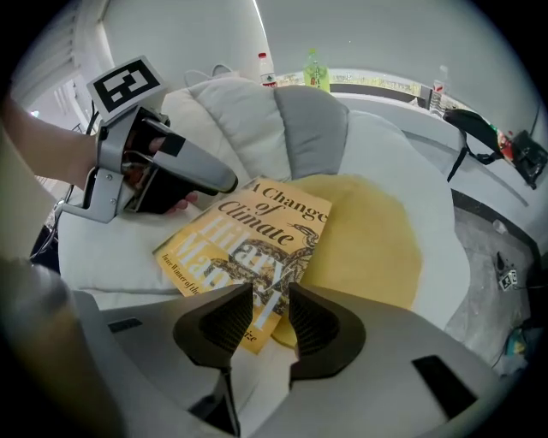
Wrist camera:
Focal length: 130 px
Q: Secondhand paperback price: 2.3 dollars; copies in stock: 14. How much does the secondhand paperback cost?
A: The secondhand paperback costs 2.3 dollars.
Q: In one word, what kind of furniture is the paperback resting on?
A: Chair
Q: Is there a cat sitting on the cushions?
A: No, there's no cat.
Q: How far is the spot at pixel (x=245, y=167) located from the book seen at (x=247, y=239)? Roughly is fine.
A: 21 centimetres
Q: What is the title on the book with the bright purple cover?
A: The cover is yellow-orange; it's "A Change of Climate".
